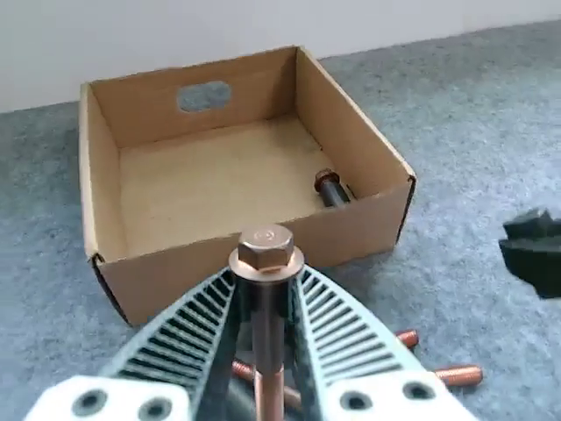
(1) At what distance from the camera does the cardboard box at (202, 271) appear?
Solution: About 243 millimeters.
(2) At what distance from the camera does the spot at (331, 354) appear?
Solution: About 89 millimeters.
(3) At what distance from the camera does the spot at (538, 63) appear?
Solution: About 488 millimeters.
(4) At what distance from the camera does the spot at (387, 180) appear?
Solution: About 276 millimeters.
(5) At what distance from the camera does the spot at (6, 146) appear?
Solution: About 448 millimeters.
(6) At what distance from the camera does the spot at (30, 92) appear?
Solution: About 453 millimeters.
